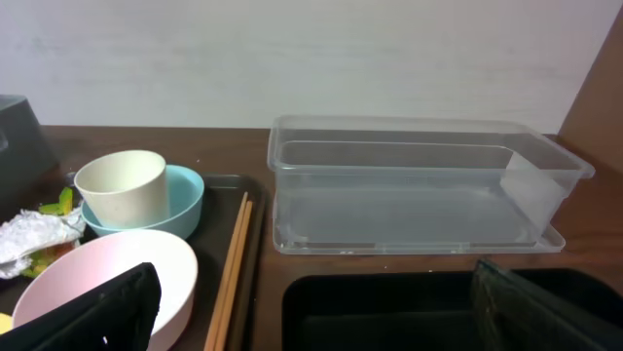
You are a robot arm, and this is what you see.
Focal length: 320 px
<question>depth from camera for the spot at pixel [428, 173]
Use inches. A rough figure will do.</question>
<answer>Roughly 12 inches.</answer>
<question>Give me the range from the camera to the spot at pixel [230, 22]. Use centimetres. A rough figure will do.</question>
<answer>Depth: 52 centimetres.</answer>
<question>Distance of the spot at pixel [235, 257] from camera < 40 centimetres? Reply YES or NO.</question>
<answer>YES.</answer>
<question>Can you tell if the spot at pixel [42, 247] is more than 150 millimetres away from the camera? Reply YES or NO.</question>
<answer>YES.</answer>
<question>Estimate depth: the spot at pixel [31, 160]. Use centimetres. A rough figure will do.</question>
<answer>Roughly 43 centimetres.</answer>
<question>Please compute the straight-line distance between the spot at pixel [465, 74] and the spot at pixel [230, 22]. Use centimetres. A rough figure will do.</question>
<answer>Roughly 43 centimetres in a straight line.</answer>
